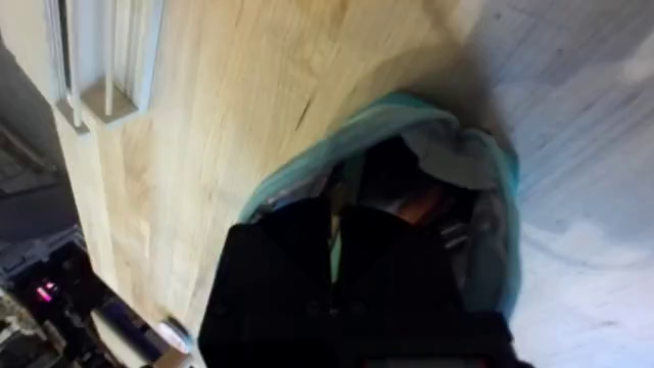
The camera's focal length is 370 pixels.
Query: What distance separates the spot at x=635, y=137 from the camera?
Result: 15.6 cm
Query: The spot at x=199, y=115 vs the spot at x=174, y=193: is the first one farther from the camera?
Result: no
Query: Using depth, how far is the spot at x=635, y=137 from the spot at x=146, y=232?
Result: 56.9 cm
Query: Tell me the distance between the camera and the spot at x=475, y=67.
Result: 17.8 cm
